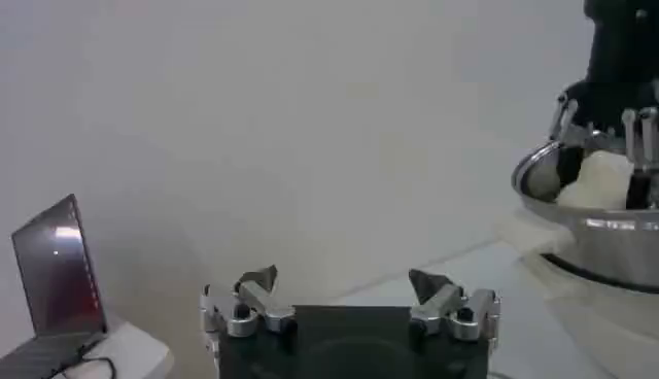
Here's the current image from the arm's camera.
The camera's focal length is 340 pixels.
1. Distance of the point at column 309, row 207 from the lens in millimeters?
745 millimeters
2. Find the distance between the point at column 441, row 112 and the camera. Measure in millimeters.
647 millimeters
3. How far is the point at column 512, row 235 located from the point at column 309, row 207 in millimeters?
455 millimeters
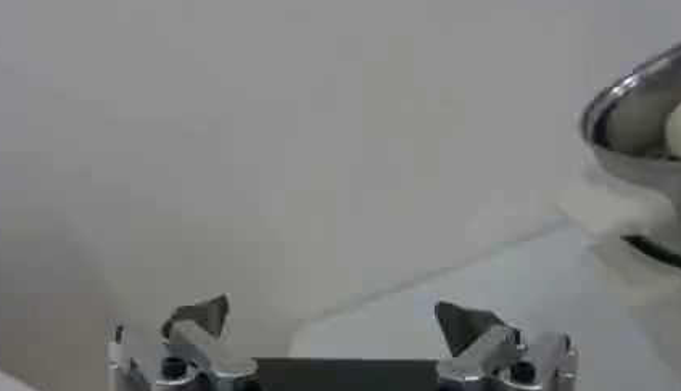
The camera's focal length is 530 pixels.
4. Distance of the point at column 487, row 185 from the lens in millimeters?
719 millimeters
5. Find the distance between the point at column 517, row 214 and the camera. Measure in millimeters.
731 millimeters
6. How far is the point at column 10, row 329 located from the point at column 517, row 214 in millimeters?
820 millimeters
